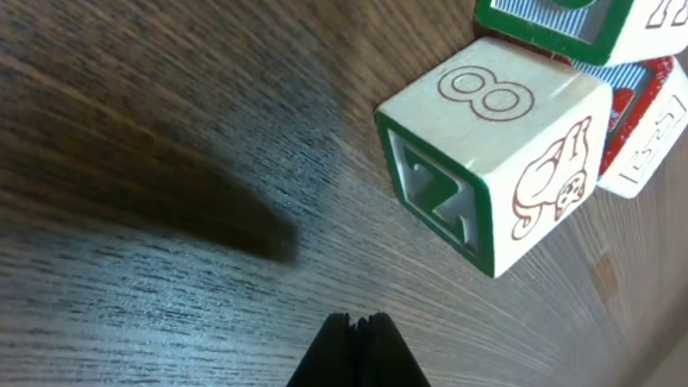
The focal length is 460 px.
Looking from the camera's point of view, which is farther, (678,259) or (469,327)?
(678,259)

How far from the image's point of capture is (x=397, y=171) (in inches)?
3.70

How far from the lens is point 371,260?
11.5 centimetres

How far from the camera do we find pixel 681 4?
7.3 cm

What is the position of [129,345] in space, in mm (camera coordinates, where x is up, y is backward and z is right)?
(-28, -86, -39)

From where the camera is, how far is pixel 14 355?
0.074 metres

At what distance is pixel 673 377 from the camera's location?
86.2cm

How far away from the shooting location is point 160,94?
0.064 m

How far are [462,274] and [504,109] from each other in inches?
3.36

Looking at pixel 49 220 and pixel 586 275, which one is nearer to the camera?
pixel 49 220

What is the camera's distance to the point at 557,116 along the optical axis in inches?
2.75

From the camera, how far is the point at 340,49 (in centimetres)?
7.7

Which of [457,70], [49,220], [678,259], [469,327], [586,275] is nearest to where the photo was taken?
[49,220]

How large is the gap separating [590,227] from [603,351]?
25.6cm

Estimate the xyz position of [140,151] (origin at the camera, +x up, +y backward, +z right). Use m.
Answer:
(0.006, -0.067, -0.030)

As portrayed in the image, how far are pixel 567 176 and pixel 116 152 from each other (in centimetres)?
7.4

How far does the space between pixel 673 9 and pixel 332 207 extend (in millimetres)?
71

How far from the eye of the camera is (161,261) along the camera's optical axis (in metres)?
0.080

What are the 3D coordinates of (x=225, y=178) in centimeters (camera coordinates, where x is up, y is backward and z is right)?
(0.3, -7.8, -2.0)

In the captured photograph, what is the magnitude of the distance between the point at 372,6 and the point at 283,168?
32mm

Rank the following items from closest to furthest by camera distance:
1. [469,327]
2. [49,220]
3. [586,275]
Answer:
[49,220]
[469,327]
[586,275]

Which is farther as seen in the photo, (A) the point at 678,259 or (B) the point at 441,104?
(A) the point at 678,259
